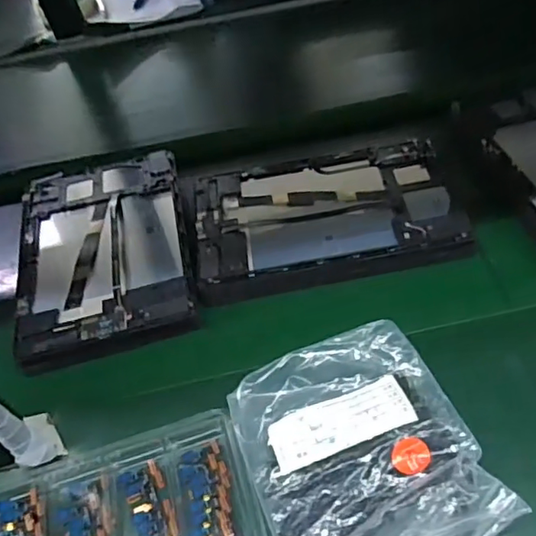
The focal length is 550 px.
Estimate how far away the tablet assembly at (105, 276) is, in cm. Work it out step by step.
Edge pixels: (104, 166), (102, 356)
Real size ~ 17.5 cm
Size in pixels = sqrt((104 - 102)**2 + (356 - 166)**2) = 190 px
Depth = focal length * real size / size in pixels = 550 * 17.5 / 190 = 50.7 cm
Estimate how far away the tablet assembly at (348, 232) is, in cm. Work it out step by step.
Edge pixels: (193, 245), (457, 195)
Real size ~ 24.9 cm
Size in pixels = sqrt((457 - 193)**2 + (245 - 195)**2) = 269 px
Depth = focal length * real size / size in pixels = 550 * 24.9 / 269 = 50.9 cm
